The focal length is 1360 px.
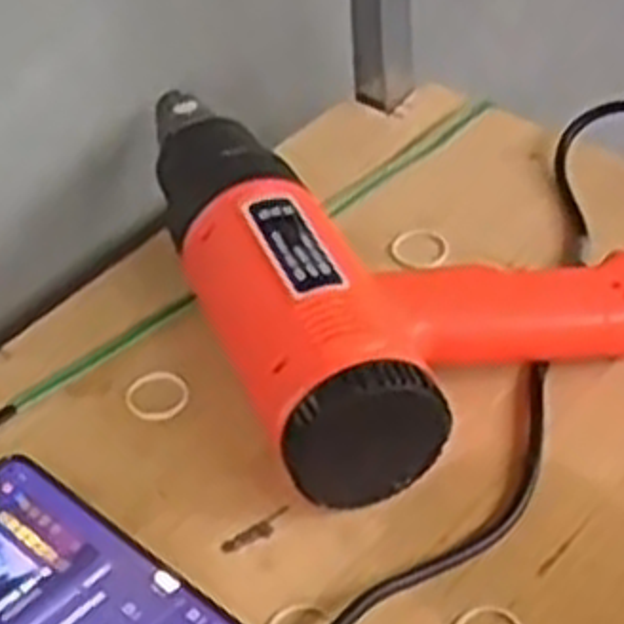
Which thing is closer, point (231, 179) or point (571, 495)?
point (571, 495)

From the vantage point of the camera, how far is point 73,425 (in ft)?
2.053

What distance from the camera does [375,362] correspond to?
535 millimetres

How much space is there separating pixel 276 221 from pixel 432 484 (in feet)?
0.449

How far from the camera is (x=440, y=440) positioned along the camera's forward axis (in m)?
0.557

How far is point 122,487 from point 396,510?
12.1cm

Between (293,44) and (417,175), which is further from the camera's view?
(293,44)

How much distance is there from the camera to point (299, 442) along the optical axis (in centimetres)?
54.1

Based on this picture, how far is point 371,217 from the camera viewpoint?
710 mm

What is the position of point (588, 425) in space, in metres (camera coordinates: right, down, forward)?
(0.122, 0.050, 0.592)

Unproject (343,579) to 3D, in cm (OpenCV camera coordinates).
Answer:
(1.3, 10.8, 54.3)

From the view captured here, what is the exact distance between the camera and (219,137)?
684mm

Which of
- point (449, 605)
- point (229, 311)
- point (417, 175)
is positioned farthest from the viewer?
point (417, 175)

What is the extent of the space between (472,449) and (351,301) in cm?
8.5

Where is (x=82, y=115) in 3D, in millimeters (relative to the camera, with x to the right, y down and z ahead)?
(-122, -104, 739)

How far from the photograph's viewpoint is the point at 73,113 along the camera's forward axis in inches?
28.87

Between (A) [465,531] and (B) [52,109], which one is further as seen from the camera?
(B) [52,109]

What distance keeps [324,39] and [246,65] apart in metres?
0.073

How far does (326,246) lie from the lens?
0.610 m

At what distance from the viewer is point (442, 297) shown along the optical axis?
600 millimetres

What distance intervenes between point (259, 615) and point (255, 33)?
0.425 m

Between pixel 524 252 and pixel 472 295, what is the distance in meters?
0.100

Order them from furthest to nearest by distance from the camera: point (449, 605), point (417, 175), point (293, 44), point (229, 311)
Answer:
point (293, 44)
point (417, 175)
point (229, 311)
point (449, 605)
